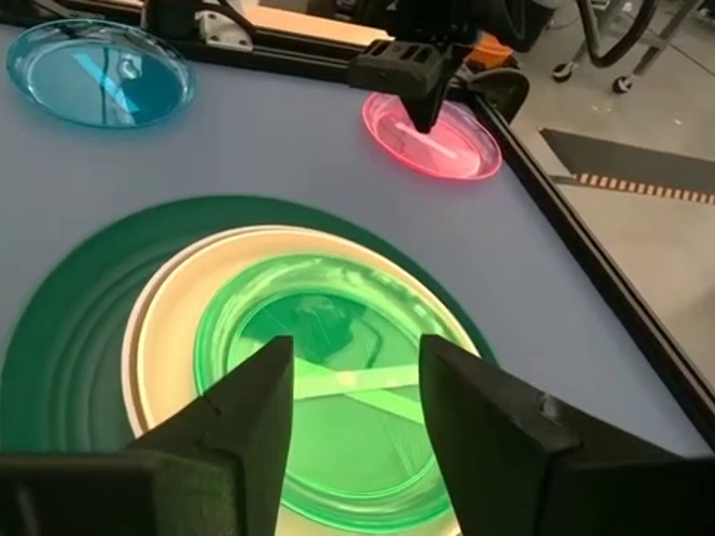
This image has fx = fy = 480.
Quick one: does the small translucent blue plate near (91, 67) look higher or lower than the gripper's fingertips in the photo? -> higher
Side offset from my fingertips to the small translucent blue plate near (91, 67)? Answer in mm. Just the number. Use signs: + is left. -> +212
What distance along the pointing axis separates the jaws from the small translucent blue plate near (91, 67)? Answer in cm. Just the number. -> 38.8
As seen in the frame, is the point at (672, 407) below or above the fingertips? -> below
